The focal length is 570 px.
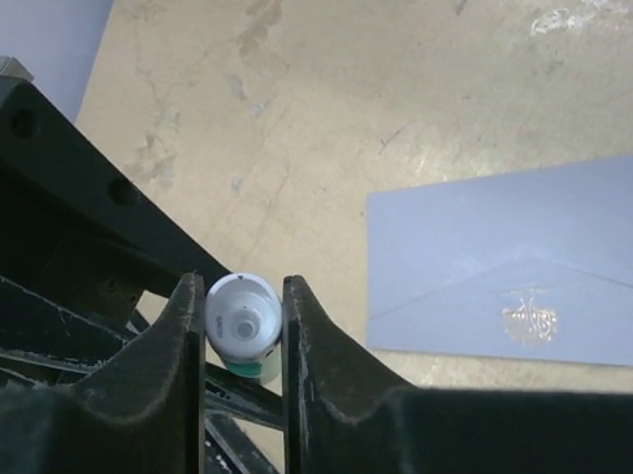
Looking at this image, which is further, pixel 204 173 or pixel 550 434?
pixel 204 173

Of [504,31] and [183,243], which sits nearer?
[183,243]

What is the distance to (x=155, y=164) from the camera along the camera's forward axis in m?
0.594

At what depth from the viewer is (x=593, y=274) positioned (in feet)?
1.062

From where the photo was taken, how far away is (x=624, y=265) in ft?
1.033

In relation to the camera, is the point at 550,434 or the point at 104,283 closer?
the point at 550,434

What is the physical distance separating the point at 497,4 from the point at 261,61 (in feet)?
0.691

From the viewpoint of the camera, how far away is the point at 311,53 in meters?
0.464

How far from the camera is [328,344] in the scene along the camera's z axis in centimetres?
10.6

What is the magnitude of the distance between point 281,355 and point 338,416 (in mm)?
71

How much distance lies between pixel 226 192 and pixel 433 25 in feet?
0.751

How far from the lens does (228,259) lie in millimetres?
509

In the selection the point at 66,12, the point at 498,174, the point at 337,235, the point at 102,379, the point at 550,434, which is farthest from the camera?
the point at 66,12

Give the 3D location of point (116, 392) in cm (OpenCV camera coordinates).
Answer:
(-2.9, 2.2, 7.9)

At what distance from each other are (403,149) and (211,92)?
0.230m

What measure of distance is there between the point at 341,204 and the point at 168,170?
23.0 cm

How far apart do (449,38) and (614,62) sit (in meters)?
0.104

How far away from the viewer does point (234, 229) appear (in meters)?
0.507

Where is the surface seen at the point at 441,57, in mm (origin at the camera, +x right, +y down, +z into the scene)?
(83, -122, 391)

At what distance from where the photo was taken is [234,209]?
50.9 centimetres

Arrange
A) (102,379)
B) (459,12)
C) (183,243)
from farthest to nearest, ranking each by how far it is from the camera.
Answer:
(459,12), (183,243), (102,379)

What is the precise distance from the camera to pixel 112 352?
151 mm

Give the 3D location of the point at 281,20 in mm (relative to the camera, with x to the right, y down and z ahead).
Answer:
(-32, -190, 490)
